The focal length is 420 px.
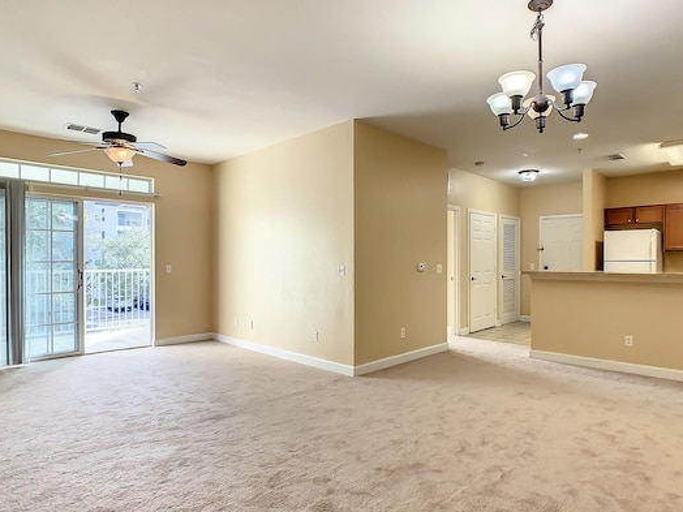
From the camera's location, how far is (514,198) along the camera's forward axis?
27.3ft

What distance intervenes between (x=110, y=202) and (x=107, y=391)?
9.65 ft

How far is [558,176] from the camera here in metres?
7.35

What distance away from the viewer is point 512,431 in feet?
9.78

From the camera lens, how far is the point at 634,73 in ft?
10.6

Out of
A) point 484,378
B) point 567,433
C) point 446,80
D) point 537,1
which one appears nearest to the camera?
point 537,1

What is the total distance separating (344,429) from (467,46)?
2.91 m

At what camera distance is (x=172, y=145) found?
5.84 m

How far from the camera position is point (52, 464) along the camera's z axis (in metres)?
2.75

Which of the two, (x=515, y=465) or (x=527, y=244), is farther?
(x=527, y=244)

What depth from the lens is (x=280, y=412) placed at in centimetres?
354

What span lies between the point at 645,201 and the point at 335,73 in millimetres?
6188

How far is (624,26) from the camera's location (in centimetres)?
259

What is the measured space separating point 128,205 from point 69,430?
377cm

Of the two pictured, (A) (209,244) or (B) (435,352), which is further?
(A) (209,244)

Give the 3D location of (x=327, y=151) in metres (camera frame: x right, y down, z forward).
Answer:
(-0.15, -1.21, 4.90)

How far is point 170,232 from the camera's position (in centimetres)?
657

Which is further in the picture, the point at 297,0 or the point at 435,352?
the point at 435,352

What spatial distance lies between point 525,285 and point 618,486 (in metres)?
6.63

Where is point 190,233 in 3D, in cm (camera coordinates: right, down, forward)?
(-236, -35, 681)

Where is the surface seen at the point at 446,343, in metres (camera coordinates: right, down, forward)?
(1.47, 1.22, 5.74)

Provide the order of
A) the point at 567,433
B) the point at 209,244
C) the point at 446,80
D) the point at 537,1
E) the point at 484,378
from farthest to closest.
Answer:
the point at 209,244, the point at 484,378, the point at 446,80, the point at 567,433, the point at 537,1

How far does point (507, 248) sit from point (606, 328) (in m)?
3.59
